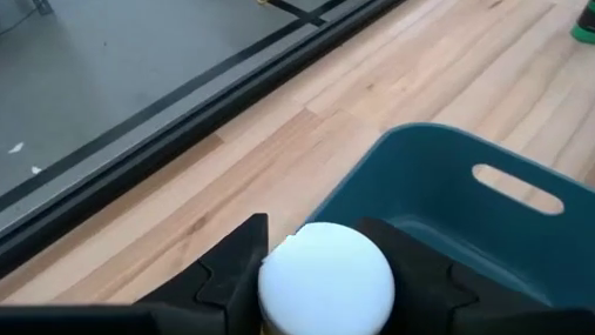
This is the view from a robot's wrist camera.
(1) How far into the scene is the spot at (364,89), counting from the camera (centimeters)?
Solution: approximately 35.9 cm
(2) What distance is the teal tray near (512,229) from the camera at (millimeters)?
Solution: approximately 229 mm
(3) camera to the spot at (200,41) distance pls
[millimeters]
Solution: approximately 1883 mm
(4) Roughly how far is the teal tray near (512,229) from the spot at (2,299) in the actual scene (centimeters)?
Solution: approximately 32.4 cm
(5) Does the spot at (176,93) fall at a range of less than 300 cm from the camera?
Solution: yes
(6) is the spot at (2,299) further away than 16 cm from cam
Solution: yes
